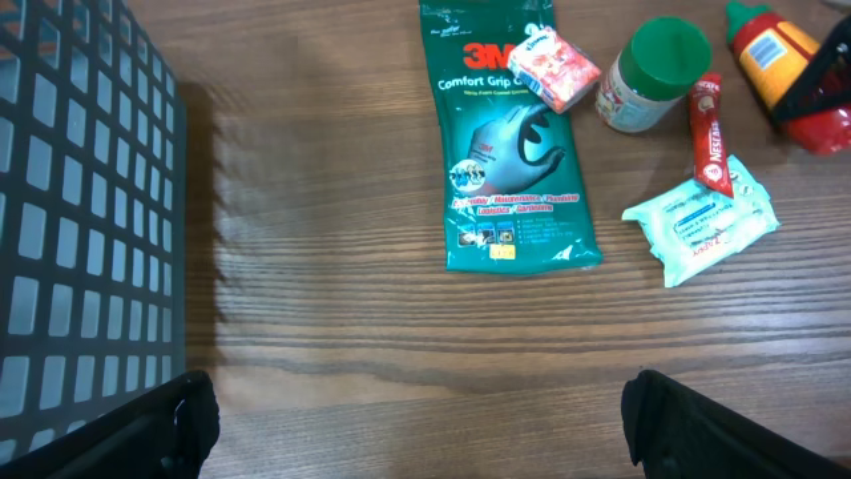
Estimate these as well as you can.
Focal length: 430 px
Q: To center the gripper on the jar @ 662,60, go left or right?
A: right
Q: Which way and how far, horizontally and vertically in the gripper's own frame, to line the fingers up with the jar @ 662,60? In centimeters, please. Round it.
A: 19 cm right and 5 cm up
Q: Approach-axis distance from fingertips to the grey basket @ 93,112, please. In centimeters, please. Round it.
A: ~20 cm
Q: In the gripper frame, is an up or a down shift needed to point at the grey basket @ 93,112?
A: up
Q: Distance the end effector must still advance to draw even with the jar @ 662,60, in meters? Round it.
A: ~0.31 m
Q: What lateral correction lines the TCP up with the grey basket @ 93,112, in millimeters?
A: 206 mm left
